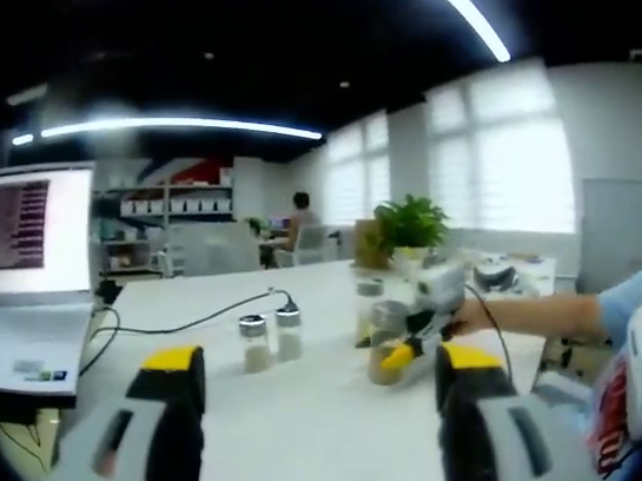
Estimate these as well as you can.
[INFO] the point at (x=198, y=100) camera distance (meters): 2.92
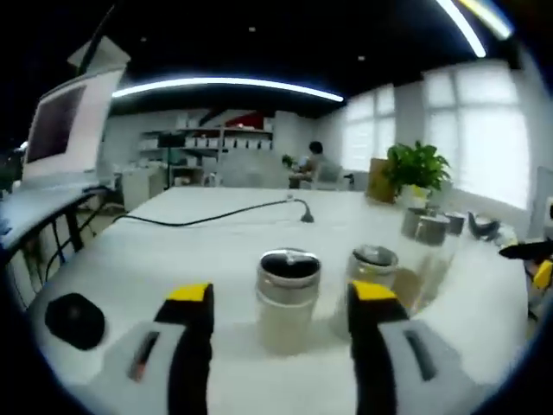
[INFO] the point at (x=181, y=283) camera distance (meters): 0.19
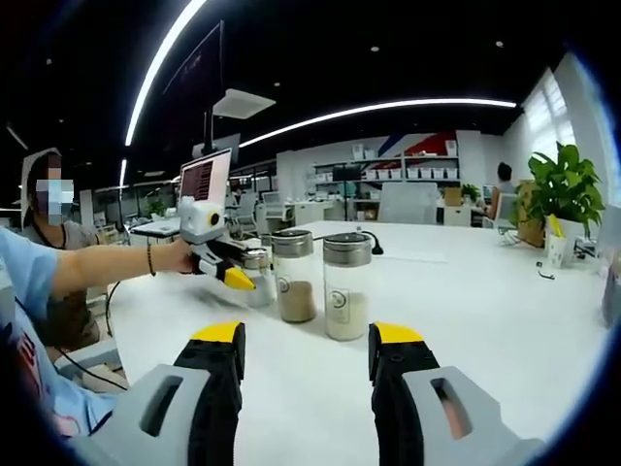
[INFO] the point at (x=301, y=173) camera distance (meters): 5.69
